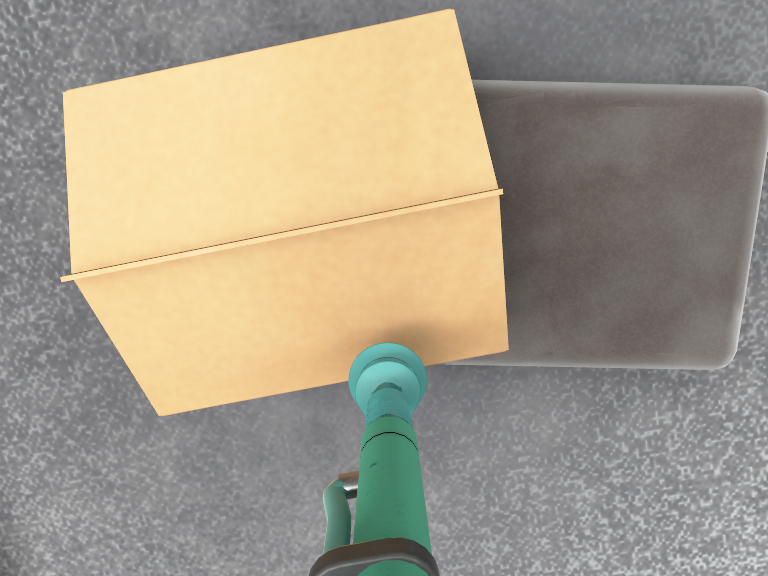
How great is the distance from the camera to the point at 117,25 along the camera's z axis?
12.56 inches

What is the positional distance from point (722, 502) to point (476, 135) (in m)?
0.329

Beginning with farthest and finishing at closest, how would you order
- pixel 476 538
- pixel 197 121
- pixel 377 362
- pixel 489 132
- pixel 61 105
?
pixel 476 538 > pixel 61 105 > pixel 489 132 > pixel 197 121 > pixel 377 362

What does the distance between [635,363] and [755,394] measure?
0.342 ft

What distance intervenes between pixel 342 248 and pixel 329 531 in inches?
4.78

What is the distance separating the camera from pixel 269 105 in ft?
0.767

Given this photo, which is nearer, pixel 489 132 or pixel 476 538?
pixel 489 132

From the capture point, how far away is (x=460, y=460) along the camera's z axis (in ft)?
1.223

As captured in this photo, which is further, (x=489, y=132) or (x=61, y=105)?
(x=61, y=105)

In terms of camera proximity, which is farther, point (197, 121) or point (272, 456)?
point (272, 456)

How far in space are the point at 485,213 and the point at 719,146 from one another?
0.174m

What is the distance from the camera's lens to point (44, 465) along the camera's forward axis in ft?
1.224

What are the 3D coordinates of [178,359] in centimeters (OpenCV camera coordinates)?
(-9.6, 3.3, 25.3)

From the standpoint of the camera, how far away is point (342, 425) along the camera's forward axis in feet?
1.206

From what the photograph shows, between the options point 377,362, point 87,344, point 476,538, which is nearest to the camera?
point 377,362

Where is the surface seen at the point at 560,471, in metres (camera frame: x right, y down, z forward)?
(0.121, 0.126, 0.374)

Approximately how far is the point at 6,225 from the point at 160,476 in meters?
0.191

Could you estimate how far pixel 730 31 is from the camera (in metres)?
0.320

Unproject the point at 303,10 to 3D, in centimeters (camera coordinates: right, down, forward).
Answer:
(-4.7, -16.2, 31.8)

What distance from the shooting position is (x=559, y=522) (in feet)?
1.253

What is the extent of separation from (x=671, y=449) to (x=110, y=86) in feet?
1.303

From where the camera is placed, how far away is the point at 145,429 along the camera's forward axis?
1.208 feet

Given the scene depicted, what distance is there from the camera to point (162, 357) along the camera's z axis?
25.2cm
